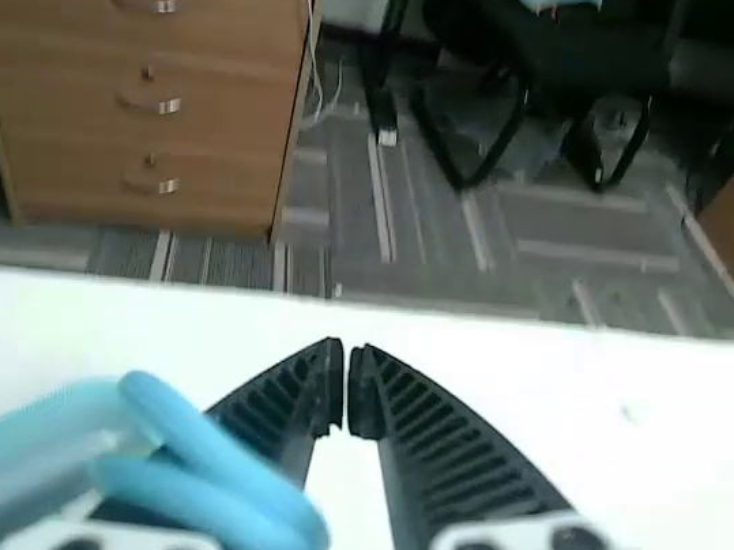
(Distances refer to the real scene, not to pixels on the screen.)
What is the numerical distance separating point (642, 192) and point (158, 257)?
1549mm

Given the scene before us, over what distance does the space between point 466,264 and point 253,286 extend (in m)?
0.550

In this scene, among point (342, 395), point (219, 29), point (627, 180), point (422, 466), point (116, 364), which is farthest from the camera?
point (627, 180)

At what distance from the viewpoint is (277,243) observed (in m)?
1.456

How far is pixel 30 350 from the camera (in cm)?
29.2

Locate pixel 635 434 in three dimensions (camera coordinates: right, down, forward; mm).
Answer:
(151, 90, 345)

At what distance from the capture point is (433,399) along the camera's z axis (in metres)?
0.112

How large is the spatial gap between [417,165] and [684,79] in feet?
3.702

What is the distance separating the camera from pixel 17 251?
4.146 ft

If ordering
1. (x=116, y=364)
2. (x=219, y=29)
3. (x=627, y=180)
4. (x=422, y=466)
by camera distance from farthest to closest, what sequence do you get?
(x=627, y=180)
(x=219, y=29)
(x=116, y=364)
(x=422, y=466)

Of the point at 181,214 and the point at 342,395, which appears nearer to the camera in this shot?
the point at 342,395

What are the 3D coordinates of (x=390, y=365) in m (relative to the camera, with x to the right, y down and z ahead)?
(0.005, 0.018, 0.124)

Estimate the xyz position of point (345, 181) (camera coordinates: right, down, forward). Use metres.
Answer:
(-0.060, -0.257, 1.685)

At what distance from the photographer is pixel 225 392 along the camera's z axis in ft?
0.988

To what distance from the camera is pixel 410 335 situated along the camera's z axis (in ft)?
1.159

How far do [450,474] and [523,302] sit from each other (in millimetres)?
1480

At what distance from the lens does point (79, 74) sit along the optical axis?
1123 millimetres

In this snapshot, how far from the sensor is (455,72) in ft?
7.260

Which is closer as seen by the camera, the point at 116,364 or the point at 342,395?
the point at 342,395

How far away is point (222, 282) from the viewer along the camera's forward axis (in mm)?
1333

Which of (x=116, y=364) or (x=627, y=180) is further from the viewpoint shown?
(x=627, y=180)

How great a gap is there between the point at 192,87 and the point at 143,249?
385mm

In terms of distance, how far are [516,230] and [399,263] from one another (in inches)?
16.33
